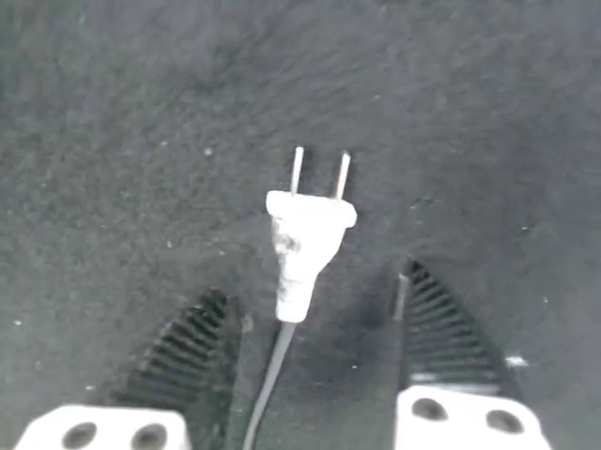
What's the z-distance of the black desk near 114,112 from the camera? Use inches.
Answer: 4.3 inches
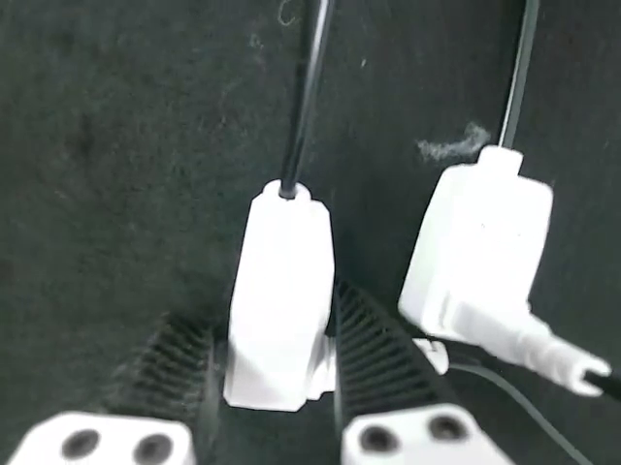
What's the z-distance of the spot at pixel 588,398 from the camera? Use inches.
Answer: 6.2 inches
